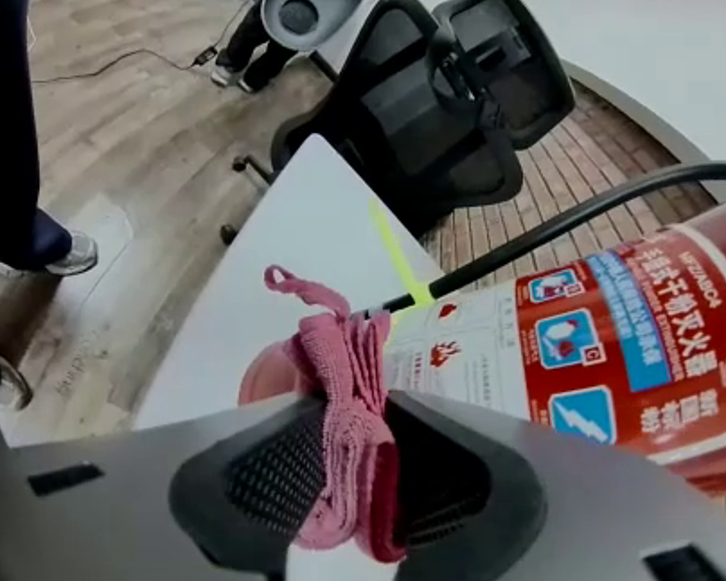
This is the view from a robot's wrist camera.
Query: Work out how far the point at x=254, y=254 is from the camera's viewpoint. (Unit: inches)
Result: 10.6 inches
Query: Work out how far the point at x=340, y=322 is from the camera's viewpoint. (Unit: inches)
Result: 4.4 inches
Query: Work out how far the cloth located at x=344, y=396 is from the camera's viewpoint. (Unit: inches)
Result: 4.1 inches
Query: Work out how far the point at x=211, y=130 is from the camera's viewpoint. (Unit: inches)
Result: 40.1 inches
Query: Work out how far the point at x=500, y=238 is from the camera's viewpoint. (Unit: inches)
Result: 31.5 inches
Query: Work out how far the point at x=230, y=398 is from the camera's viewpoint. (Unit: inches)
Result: 8.6 inches
